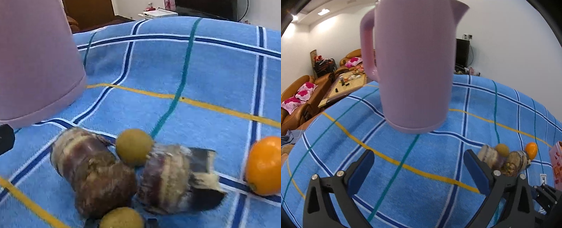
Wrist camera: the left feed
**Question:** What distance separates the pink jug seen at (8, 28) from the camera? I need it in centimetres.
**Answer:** 17.4 cm.

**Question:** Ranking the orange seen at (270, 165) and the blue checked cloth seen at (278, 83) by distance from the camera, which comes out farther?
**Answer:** The blue checked cloth.

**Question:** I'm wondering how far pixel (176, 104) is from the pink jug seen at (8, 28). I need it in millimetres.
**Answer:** 178 mm.

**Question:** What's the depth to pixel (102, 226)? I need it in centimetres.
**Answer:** 9.8 cm.

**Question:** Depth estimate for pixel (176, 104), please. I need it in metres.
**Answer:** 0.211 m.

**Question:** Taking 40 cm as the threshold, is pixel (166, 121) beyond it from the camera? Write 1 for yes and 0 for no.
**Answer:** 0

